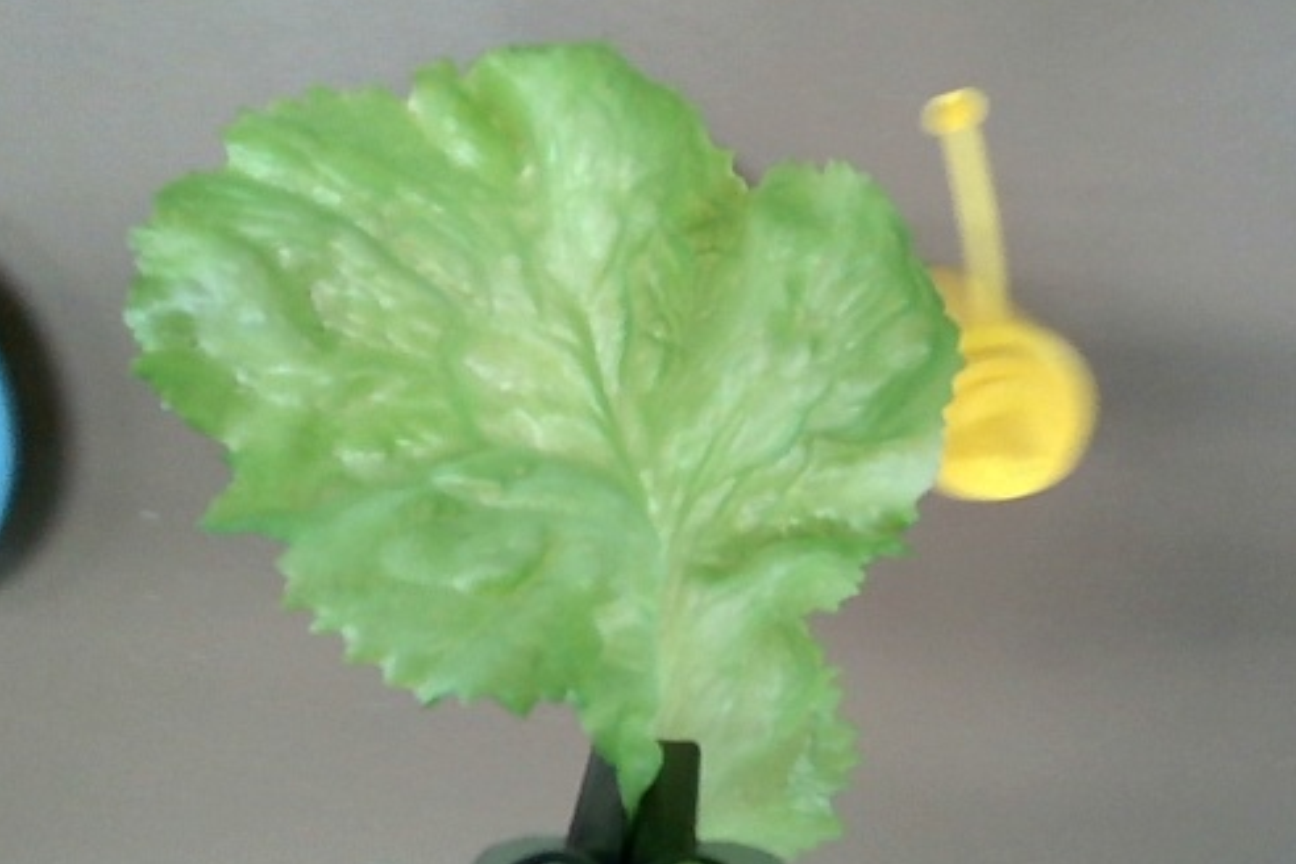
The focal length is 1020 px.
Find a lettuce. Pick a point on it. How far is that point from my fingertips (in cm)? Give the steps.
Where the fingertips would meet: pixel (650, 802), depth ~ 16.4 cm
Lettuce: pixel (572, 406), depth ~ 14.5 cm
Ahead = object depth - fingertip depth = 14.5 - 16.4 = -1.9 cm
Right of the fingertips ~ -1.0 cm
Down from the fingertips ~ -6.3 cm
Straight-line distance = sqrt(ahead**2 + right**2 + down**2) = sqrt((-1.9)**2 + (-1.0)**2 + (-6.3)**2) = 6.7 cm
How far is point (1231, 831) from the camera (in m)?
0.446
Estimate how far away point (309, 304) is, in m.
0.144
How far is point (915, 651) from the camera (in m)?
0.437
